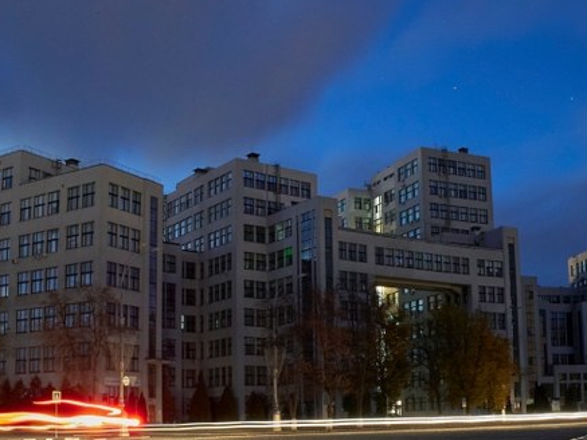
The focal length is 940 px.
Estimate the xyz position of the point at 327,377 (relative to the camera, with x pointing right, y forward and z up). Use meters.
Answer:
(2.45, 70.77, -11.78)

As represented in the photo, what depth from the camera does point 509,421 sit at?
67.0 metres

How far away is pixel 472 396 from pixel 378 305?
10782 mm

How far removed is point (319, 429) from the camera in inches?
2296

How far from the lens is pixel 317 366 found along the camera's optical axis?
71598mm

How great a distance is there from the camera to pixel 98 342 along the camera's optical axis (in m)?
66.9

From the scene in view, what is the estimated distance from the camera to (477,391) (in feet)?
260

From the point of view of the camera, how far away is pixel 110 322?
242 feet

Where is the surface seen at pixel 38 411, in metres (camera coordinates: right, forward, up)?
(-20.99, 75.70, -15.80)

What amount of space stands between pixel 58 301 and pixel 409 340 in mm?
29735

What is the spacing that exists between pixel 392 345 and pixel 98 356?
78.4 ft

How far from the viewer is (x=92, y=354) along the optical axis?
6688 centimetres

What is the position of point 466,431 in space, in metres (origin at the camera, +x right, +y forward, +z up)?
(9.15, 51.32, -11.29)

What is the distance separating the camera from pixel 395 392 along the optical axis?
78.4m

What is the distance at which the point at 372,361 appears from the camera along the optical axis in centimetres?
7613

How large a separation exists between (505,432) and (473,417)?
18787 mm
